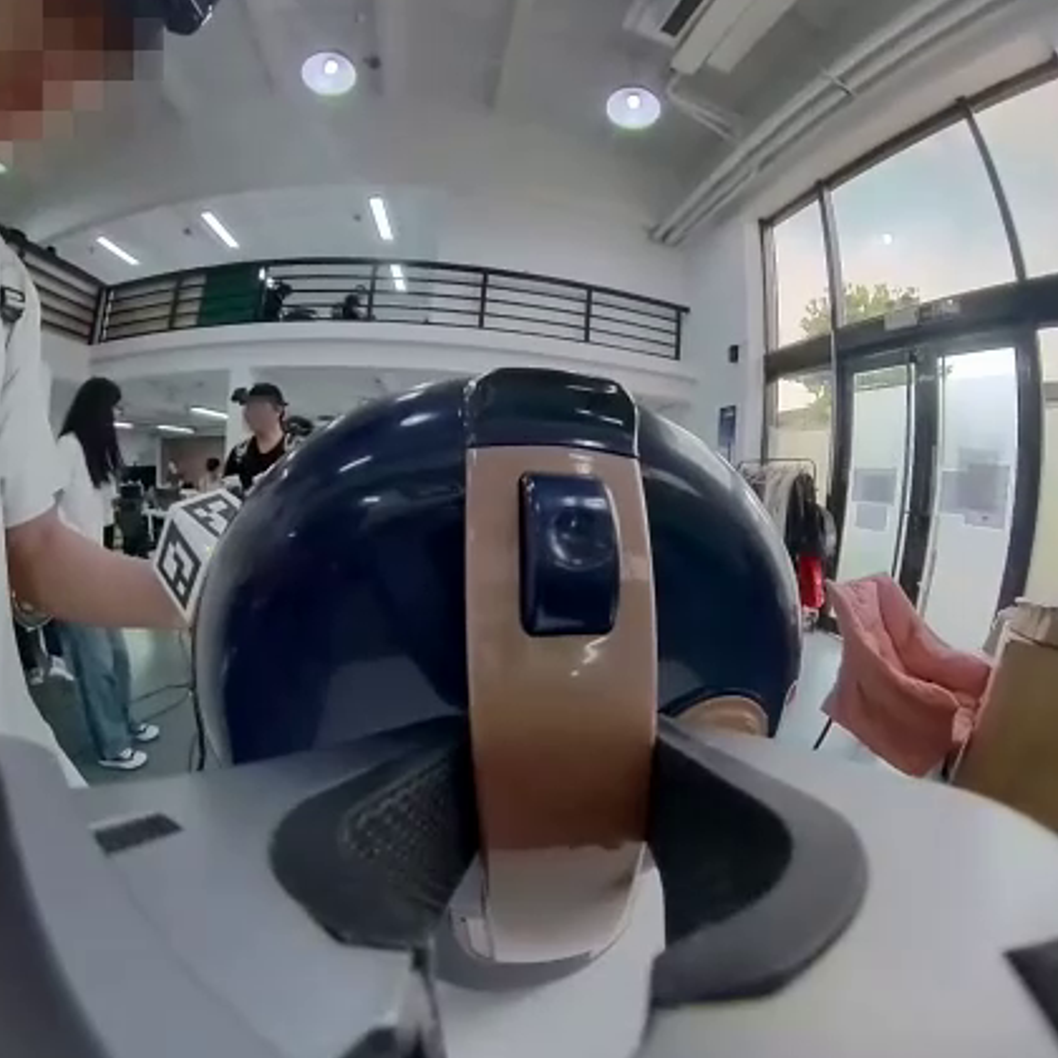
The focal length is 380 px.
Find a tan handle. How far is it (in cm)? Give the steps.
Pixel: (557, 661)
Edges: (469, 704), (656, 704)
Apparent span = 656 - 469 = 187 px
True span: about 4.0 cm
Distance = focal length * true span / apparent span = 380 * 4.0 / 187 = 8.1 cm
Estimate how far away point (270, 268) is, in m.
3.343
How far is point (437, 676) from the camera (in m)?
0.082
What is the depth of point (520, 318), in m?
4.227
